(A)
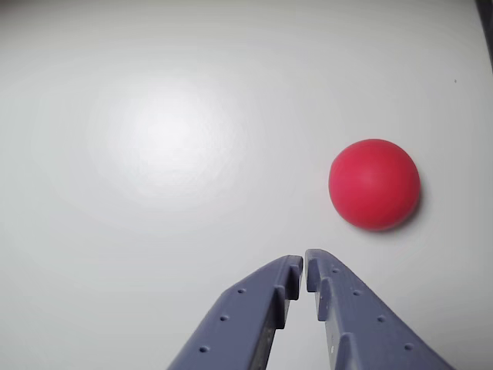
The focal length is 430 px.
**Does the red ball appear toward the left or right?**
Right.

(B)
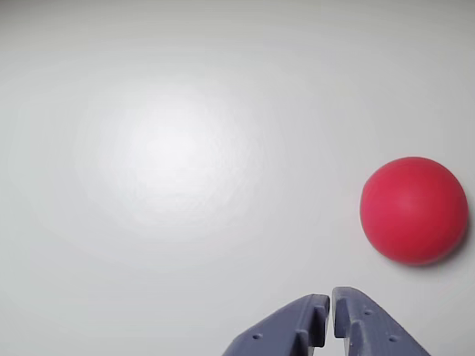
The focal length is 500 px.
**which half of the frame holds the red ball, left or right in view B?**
Right.

